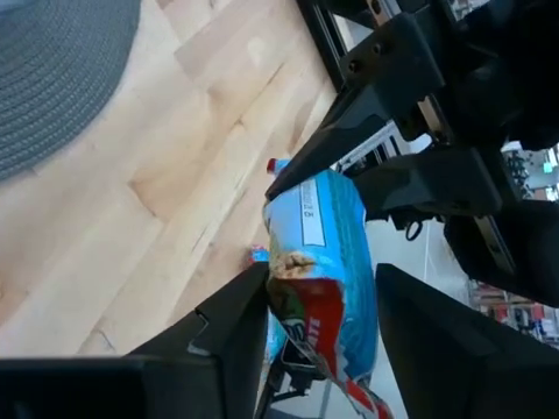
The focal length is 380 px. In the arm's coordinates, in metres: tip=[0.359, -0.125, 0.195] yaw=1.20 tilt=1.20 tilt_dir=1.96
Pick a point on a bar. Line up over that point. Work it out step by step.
Bar: pixel (315, 256)
Spot straight below the gripper: (323, 278)
Offset right in the image ≈ -0.010 m
Offset up in the image ≈ 0.004 m
Image right, in the arm's axes = (cos(yaw), sin(yaw)) = (cos(1.20), sin(1.20)) = (0.362, 0.932)
Image up, in the arm's axes = (-sin(yaw), cos(yaw)) = (-0.932, 0.362)
Move = offset right × image right + offset up × image up = -0.010 × (0.362, 0.932) + 0.004 × (-0.932, 0.362) = (-0.007, -0.008) m
Target = tip + move = (0.359, -0.125) + (-0.007, -0.008) = (0.352, -0.133) m
Distance to move = √((-0.007)² + (-0.008)²) = 0.011 m
Lined up already (within 0.02 m)? 0.011 < 0.02, so yes
